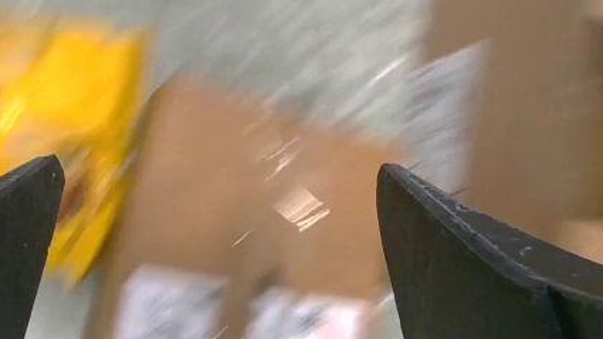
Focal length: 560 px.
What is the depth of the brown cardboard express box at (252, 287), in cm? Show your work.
Physical size ≈ 14.4 cm
Edges: (108, 255), (370, 313)
Apparent size = sqrt((370 - 108)^2 + (313 - 255)^2) = 268 px
Distance = focal length * physical size / apparent size = 560 * 14.4 / 268 = 30.1 cm
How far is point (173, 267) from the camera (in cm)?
27.5
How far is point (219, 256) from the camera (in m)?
0.282
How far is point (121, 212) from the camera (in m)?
0.303
